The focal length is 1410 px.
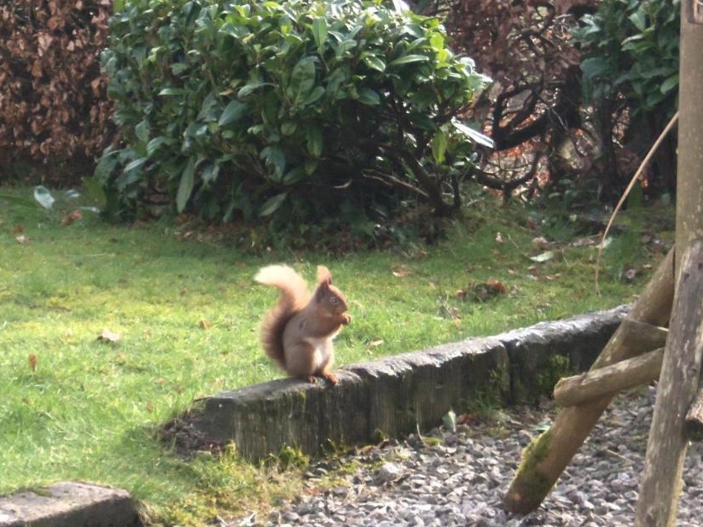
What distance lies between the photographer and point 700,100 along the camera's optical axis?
418cm

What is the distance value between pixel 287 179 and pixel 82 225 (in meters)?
1.60

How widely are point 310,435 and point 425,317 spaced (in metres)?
1.57

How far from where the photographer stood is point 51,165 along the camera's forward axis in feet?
32.3

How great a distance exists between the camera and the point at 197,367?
5595mm

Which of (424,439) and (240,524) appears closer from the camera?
(240,524)

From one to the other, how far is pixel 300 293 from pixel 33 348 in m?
1.34

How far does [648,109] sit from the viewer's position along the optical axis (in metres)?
8.08

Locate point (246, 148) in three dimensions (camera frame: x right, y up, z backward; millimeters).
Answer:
(-568, 623, -7639)

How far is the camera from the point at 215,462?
4631 mm

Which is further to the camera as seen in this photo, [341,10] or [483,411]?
[341,10]

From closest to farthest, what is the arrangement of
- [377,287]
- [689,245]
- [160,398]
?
1. [689,245]
2. [160,398]
3. [377,287]

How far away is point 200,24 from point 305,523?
12.9 feet

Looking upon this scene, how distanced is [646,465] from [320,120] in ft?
13.0

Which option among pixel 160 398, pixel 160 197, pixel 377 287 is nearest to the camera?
pixel 160 398

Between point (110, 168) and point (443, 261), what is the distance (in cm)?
222

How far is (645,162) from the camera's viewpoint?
4598 mm

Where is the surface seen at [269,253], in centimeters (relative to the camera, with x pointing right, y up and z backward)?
(-45, 6, -765)

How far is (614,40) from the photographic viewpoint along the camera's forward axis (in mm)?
8218

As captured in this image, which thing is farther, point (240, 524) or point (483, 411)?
point (483, 411)

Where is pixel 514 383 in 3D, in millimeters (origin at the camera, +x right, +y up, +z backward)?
(660, -486, -5700)

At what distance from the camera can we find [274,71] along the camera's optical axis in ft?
24.3

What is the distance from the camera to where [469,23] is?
8.92 meters
